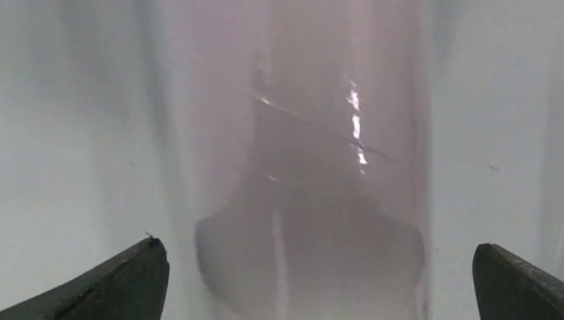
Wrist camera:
Prompt: Depth comparison between the spot at pixel (25, 79) and the spot at pixel (40, 299): which is farther?
a) the spot at pixel (25, 79) b) the spot at pixel (40, 299)
Response: a

Prompt: Say the depth of the spot at pixel (461, 238).
a) 8 inches b) 14 inches c) 48 inches d) 26 inches
Response: a

Prompt: How far into the scene is the spot at pixel (113, 186), counting from the camera?
a) 7 inches b) 3 inches c) 5 inches d) 2 inches
Response: a

Prompt: What is the distance between the camera and the spot at pixel (209, 263)?
a) 7 inches b) 11 inches
Response: a

Prompt: How far is it from the spot at pixel (113, 186) over to the spot at pixel (461, 238)?
a) 3 inches b) 5 inches c) 2 inches
Response: b

Prompt: does the spot at pixel (547, 111) exceed 9.7 inches in distance from the camera
a) Yes b) No
Response: b

Prompt: Estimate the camera's range to the spot at pixel (110, 178).
a) 4 inches b) 7 inches
Response: b

